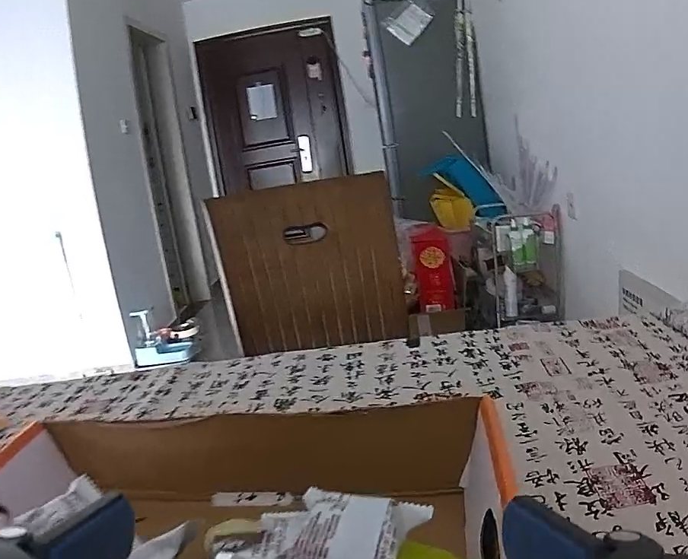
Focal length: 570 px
How far from the camera would you say the table located at (x=661, y=427) is? [cm] Reply in plain English.
Answer: The table located at (x=661, y=427) appears at a camera distance of 39.0 centimetres.
So how far away from us is the open cardboard box located at (x=258, y=449) in this picture? [cm] Reply in plain English.
Answer: The camera is separated from the open cardboard box located at (x=258, y=449) by 36.2 centimetres.
Give the depth of point (x=554, y=9) relative to the camera. [cm] Reply in plain English.
Answer: The image puts point (x=554, y=9) at a depth of 163.7 centimetres.
340 centimetres — is point (x=56, y=133) closer than that to the camera? (yes/no)
Answer: Yes.
what depth is point (x=388, y=351) at
[cm] Reply in plain English.
Answer: From where the picture was taken, point (x=388, y=351) is about 63.5 centimetres away.
Which is at less depth: point (x=314, y=144) or point (x=323, y=449)? Reply in plain English.
Answer: In this photo, of point (x=314, y=144) and point (x=323, y=449), the one closer to the camera is point (x=323, y=449).
